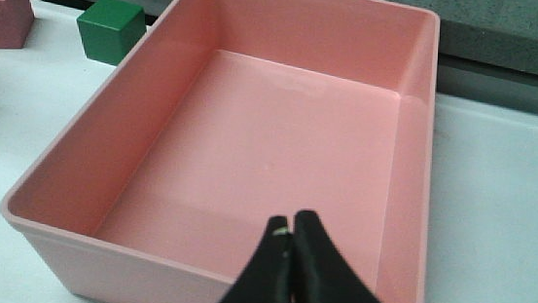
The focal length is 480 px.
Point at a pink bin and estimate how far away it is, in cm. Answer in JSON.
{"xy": [271, 96], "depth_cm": 50.6}
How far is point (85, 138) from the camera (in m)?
0.336
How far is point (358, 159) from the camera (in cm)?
45.7
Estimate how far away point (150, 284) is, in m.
0.288
